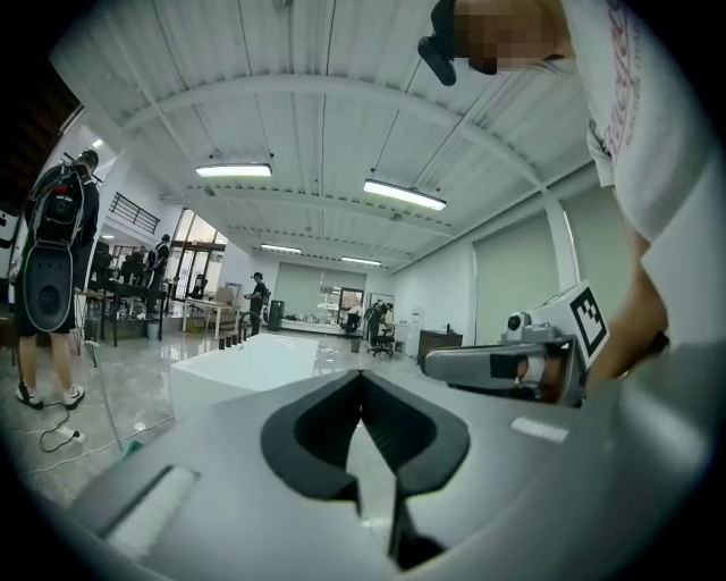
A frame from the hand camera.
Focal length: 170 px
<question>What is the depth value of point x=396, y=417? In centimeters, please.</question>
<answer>7.9</answer>
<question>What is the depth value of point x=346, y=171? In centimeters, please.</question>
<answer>208.0</answer>
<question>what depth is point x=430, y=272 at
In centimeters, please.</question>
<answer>410.6</answer>
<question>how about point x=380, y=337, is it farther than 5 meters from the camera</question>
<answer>no</answer>
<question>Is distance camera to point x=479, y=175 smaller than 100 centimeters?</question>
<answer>no</answer>
